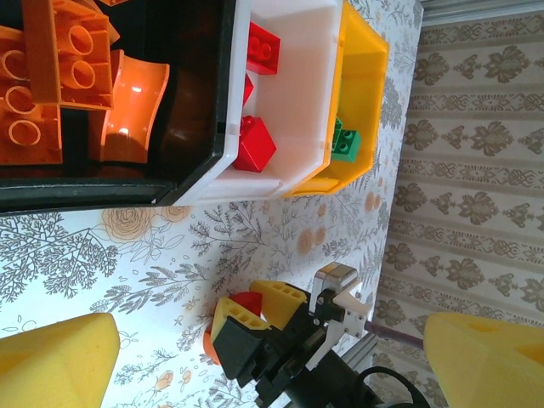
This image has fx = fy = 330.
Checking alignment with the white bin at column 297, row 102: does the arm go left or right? right
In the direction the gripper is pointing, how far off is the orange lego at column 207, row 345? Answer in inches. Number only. 6
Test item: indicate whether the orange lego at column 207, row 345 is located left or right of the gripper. left
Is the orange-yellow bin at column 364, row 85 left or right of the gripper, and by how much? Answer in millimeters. 101 to the right
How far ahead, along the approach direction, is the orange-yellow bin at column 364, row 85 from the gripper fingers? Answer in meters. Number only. 0.34
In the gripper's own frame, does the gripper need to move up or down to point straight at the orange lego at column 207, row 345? down
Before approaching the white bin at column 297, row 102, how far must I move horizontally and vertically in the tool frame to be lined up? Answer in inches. 1 to the right, 1 up
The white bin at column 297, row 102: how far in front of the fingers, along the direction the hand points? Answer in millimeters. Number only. 243
